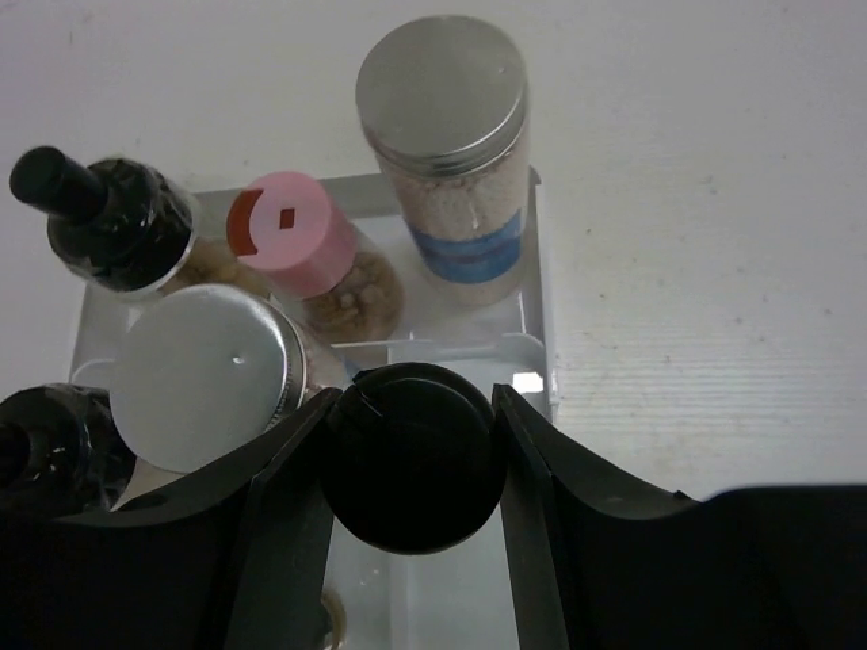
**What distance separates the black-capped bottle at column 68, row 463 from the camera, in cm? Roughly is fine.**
It's about 19 centimetres away.

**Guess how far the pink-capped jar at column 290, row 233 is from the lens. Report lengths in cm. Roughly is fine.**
About 22 centimetres.

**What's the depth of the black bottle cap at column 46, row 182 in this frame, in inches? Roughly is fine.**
Maybe 8 inches.

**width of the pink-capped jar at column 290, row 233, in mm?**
Looks like 44 millimetres.

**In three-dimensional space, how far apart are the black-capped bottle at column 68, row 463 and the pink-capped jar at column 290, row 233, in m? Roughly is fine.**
approx 0.12 metres

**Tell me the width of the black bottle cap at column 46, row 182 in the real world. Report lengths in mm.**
About 22 millimetres across.

